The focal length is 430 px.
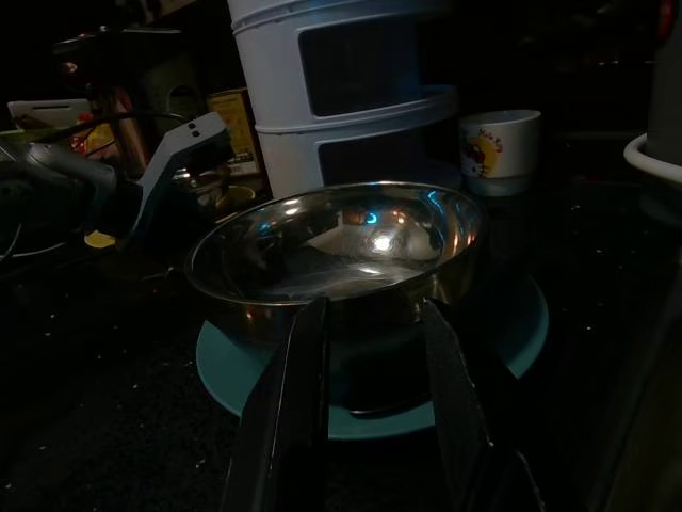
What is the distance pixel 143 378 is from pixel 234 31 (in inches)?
13.80

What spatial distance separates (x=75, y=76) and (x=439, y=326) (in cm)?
72.3

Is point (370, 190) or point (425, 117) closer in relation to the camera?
point (370, 190)

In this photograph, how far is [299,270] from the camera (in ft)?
0.928

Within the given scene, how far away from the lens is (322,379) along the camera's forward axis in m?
0.078

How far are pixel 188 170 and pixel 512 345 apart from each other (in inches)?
11.01

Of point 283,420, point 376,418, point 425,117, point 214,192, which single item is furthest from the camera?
point 214,192

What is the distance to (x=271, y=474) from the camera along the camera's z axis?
60 mm

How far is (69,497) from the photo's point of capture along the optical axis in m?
0.198

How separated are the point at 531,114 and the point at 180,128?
36.8 cm

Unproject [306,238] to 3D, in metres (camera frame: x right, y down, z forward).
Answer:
(-0.022, -0.007, 0.293)

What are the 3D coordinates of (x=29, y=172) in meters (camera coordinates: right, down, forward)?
(-0.208, -0.051, 0.288)

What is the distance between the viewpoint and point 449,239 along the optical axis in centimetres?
24.8

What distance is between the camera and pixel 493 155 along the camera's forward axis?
46.0cm

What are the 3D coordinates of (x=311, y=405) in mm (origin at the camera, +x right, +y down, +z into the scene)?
(-4, 26, 71)

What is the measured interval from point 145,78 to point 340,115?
0.415 meters

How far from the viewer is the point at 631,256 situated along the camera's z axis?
0.323 m

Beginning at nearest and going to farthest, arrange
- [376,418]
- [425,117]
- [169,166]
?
1. [376,418]
2. [169,166]
3. [425,117]

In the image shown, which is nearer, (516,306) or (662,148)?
(516,306)

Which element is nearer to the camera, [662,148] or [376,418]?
[376,418]

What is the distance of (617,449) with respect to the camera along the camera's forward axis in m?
0.179

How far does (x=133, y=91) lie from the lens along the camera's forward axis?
670 mm

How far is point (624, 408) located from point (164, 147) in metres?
0.339
